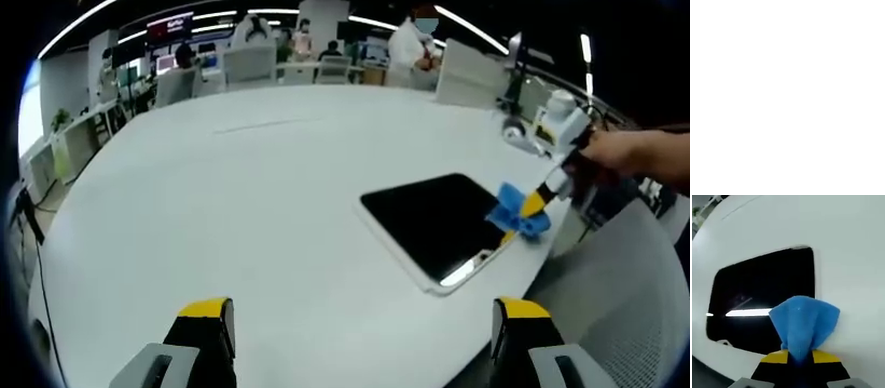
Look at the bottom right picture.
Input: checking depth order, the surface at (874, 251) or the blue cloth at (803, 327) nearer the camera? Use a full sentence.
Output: Between the surface at (874, 251) and the blue cloth at (803, 327), the one closer to the camera is the blue cloth at (803, 327).
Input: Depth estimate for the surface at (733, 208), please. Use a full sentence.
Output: The camera sees the surface at (733, 208) at a depth of 42.8 cm.
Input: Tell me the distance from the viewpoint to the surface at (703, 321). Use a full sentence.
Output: The surface at (703, 321) is at a depth of 22.7 cm.
